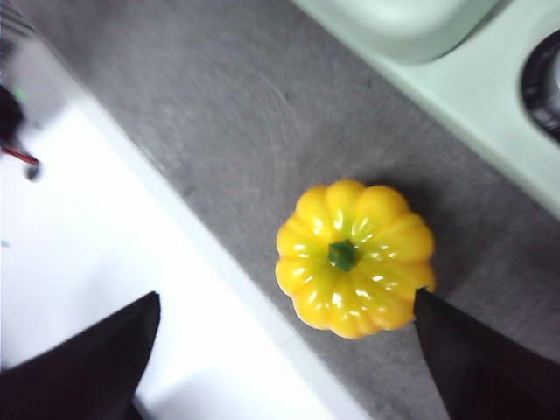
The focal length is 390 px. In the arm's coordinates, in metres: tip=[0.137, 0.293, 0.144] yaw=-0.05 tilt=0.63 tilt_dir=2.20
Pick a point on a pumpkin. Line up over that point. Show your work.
Pumpkin: pixel (354, 257)
Where the gripper would land: (346, 286)
Offset right in the picture: about 0.003 m
Offset up in the picture: about 0.013 m
Picture right, in the arm's axes = (cos(yaw), sin(yaw)) = (cos(-0.05), sin(-0.05)) = (0.999, -0.050)
Picture up, in the arm's axes = (-sin(yaw), cos(yaw)) = (0.050, 0.999)
Move = offset right * picture right + offset up * picture up = 0.003 * (0.999, -0.050) + 0.013 * (0.050, 0.999) = (0.004, 0.013) m
New position = tip + move = (0.137, 0.293) + (0.004, 0.013) = (0.141, 0.306) m
Distance to move = sqrt(0.004^2 + 0.013^2) = 0.014 m
Lined up already (within 0.02 m)? 0.014 < 0.02, so yes
